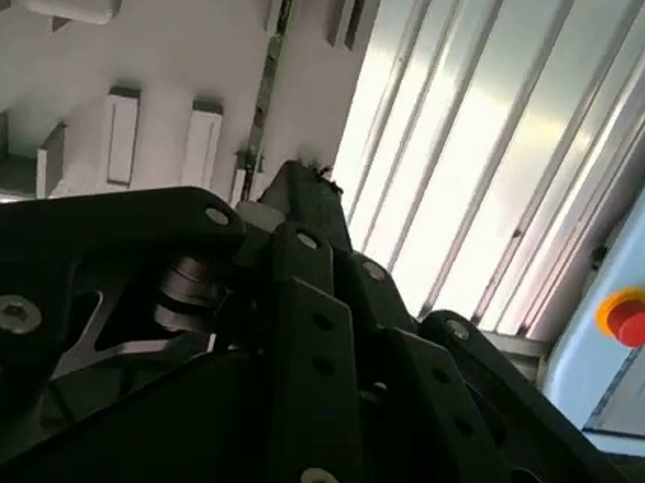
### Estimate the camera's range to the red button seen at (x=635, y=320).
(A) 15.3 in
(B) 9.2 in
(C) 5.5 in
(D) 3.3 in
(A)

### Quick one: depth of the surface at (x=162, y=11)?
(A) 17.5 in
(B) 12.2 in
(B)

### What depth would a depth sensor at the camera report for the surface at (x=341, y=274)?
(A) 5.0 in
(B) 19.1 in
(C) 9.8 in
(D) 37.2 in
(A)

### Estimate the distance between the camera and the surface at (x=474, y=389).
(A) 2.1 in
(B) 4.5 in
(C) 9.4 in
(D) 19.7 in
(B)

